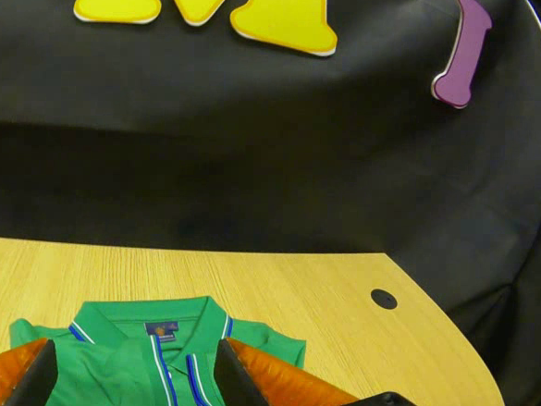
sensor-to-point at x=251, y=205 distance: 413 millimetres
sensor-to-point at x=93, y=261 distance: 292 millimetres
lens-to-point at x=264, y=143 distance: 374 millimetres
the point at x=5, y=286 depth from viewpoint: 196 millimetres
